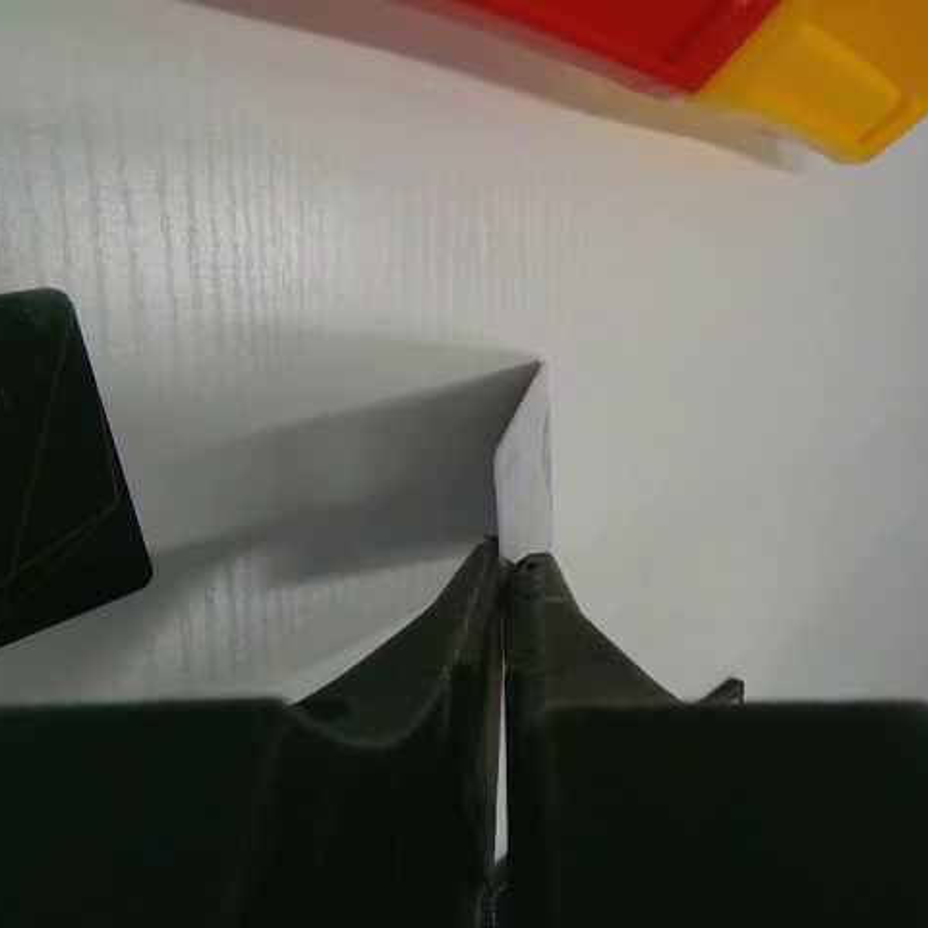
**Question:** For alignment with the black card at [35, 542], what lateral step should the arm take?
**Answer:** Left by 7.7 cm

